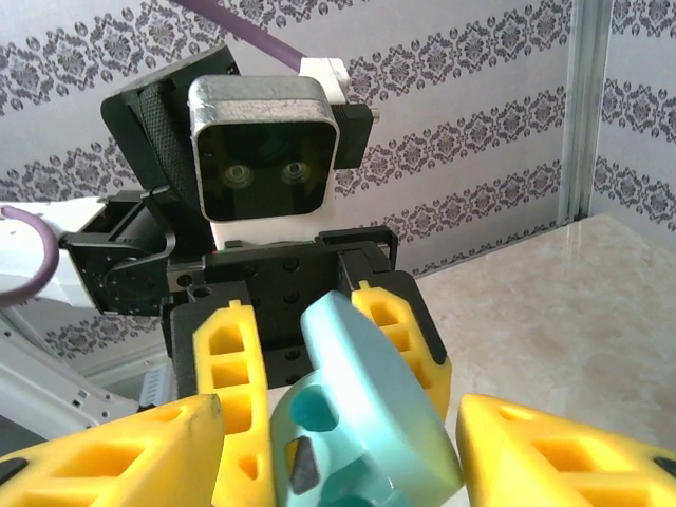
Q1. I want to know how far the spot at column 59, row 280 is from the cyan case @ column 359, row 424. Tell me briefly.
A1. Just about 9.5 in.

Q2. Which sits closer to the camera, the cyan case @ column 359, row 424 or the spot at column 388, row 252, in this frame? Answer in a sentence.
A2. The closer one is the cyan case @ column 359, row 424.

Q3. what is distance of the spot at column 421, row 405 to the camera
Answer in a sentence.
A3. The depth is 3.7 in.

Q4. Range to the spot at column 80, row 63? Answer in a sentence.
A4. The depth is 20.6 in.

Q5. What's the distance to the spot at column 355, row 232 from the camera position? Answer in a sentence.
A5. That's 7.0 in.

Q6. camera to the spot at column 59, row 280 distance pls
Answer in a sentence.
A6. That's 9.8 in.

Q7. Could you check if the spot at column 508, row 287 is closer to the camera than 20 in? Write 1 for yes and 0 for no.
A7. 0

